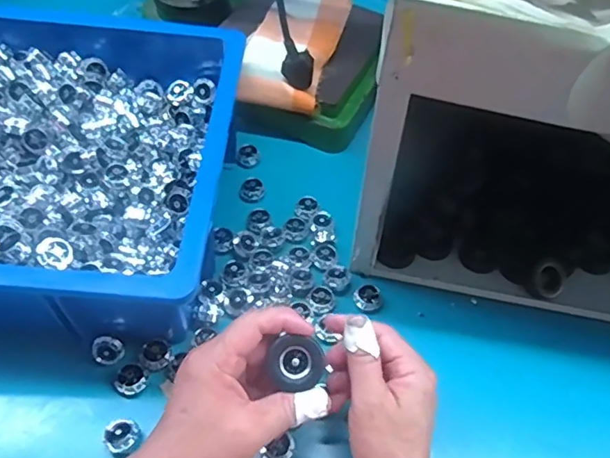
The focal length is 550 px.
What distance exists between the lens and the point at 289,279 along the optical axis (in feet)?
1.617

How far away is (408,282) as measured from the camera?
50.6 centimetres

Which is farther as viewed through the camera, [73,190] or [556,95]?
[73,190]

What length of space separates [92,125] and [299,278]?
23.5cm

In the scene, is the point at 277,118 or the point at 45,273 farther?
the point at 277,118

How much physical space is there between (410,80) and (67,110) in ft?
1.097

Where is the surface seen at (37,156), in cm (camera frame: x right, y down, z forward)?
(-23.8, -6.5, 50.5)

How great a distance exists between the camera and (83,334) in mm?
444

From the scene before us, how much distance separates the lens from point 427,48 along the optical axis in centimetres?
32.9

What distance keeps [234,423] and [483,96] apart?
25.3 centimetres

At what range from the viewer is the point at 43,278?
1.244 ft

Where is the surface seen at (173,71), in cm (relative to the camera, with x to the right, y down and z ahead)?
(-13.8, -16.5, 59.2)

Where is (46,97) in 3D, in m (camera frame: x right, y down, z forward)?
(-0.237, -0.120, 0.522)

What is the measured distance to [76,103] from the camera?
0.532 metres

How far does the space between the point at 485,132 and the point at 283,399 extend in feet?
1.003

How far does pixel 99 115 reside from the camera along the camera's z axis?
0.527m

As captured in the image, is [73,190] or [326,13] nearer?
[73,190]

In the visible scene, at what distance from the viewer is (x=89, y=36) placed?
56.5 cm

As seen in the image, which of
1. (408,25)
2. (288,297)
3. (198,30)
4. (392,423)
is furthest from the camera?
(198,30)

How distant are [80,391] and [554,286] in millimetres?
421

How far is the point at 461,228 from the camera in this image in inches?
20.36

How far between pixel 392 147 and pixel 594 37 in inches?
5.53

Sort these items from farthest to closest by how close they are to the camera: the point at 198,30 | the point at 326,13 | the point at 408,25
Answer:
the point at 326,13
the point at 198,30
the point at 408,25
